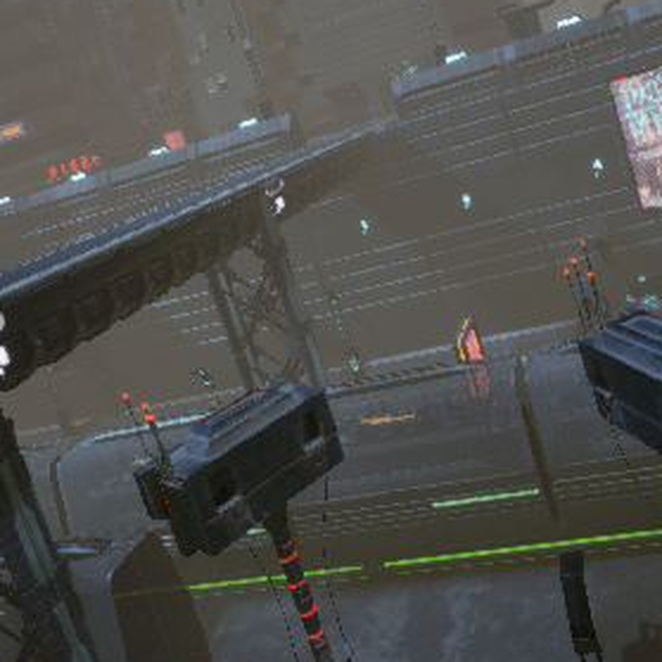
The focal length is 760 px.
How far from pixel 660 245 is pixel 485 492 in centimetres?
1875

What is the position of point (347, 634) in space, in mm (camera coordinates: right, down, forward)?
(616, 8588, 24147)

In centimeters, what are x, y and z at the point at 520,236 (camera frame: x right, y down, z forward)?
(954, -484, 3709)

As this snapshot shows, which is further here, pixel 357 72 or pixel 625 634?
pixel 357 72

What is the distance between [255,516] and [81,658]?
6972mm

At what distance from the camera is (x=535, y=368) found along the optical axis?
22.7 m

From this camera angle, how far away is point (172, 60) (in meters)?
56.4

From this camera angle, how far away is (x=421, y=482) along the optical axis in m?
25.3

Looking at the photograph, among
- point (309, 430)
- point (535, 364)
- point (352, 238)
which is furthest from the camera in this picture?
point (352, 238)

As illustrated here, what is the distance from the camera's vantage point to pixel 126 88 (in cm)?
5289

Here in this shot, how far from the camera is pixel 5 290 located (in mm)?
14906

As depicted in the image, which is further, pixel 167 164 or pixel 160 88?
pixel 160 88

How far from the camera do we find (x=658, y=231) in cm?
3484

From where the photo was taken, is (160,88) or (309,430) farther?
(160,88)

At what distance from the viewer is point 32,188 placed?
60982mm

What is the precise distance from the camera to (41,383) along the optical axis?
50335 millimetres

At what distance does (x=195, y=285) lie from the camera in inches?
1750

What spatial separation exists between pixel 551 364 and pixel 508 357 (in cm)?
273

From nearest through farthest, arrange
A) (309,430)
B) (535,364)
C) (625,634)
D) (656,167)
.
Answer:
(309,430)
(625,634)
(535,364)
(656,167)

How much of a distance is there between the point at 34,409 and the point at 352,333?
73.2 feet

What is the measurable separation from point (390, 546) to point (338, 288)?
18.9 meters

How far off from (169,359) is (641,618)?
32.0 m

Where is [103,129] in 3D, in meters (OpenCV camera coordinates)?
(-16.97, -15.37, 56.83)
